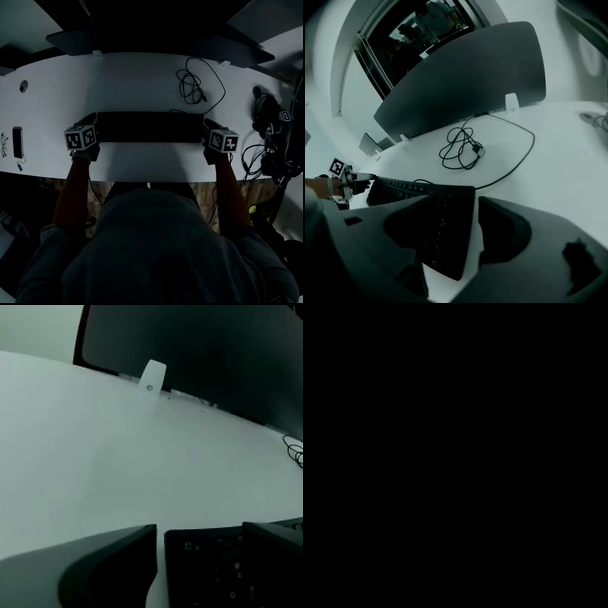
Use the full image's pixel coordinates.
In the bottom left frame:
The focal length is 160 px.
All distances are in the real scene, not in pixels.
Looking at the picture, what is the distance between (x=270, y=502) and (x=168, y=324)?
324 millimetres

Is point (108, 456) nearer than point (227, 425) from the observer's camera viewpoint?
Yes

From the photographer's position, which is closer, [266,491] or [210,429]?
[266,491]

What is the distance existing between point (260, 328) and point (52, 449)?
361mm

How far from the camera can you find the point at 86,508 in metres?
0.145

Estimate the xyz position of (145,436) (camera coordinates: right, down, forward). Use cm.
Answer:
(-0.8, -2.6, 22.4)

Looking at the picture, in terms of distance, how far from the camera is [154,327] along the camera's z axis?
0.227 m

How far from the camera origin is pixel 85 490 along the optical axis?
15.5 centimetres

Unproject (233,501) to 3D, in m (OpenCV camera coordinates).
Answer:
(0.098, 0.058, 0.183)

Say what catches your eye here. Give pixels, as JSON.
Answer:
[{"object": "keyboard", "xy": [220, 607]}]

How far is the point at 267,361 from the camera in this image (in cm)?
23.8

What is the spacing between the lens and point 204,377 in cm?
28.6

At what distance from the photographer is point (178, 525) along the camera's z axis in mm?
150

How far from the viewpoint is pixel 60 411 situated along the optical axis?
0.214m

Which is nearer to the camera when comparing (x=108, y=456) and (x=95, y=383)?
(x=108, y=456)

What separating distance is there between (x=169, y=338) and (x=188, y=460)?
0.679 ft

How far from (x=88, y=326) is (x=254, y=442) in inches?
15.09

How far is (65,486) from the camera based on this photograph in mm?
152
